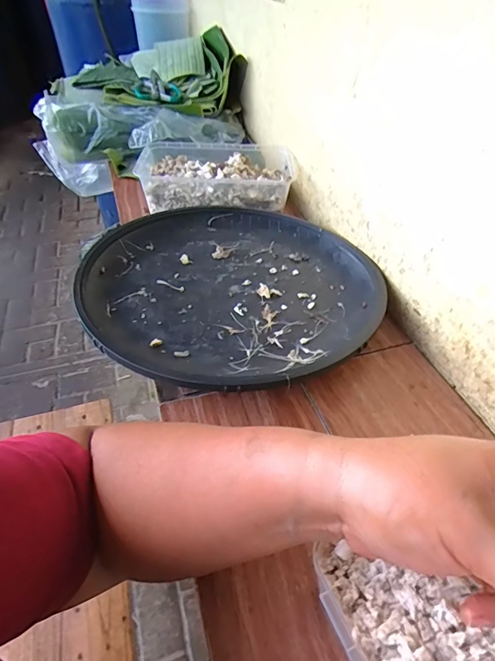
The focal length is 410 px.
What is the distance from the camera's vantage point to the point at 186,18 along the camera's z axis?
1194mm

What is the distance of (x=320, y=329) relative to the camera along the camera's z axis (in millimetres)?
474

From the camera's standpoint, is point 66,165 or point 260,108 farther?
point 66,165

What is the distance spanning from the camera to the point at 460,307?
0.42 meters

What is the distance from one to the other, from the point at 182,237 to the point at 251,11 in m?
0.49

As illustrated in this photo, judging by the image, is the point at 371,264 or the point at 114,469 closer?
the point at 114,469

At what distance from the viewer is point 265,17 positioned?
28.14 inches

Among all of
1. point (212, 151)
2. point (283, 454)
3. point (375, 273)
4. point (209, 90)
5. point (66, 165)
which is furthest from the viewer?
point (66, 165)

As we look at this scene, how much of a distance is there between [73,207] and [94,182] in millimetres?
1206

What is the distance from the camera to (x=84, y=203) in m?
2.16

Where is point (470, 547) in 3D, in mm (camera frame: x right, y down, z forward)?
(91, 88, 165)

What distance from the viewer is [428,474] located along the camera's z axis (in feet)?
0.59

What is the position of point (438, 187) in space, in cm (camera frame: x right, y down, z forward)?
(20.0, -15.0, 42.6)

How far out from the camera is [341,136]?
1.889 ft

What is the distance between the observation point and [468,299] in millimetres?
409

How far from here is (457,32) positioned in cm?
36.5

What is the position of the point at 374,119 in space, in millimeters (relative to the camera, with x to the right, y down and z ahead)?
(157, -259, 504)

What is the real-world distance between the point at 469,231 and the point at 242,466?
0.32 meters

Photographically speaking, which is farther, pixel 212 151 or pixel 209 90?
pixel 209 90

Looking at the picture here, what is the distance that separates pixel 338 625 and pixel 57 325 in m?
1.59

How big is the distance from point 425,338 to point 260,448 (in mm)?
321

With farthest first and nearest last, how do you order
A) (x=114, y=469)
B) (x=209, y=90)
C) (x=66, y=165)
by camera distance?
(x=66, y=165) → (x=209, y=90) → (x=114, y=469)

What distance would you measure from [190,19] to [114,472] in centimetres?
132.7
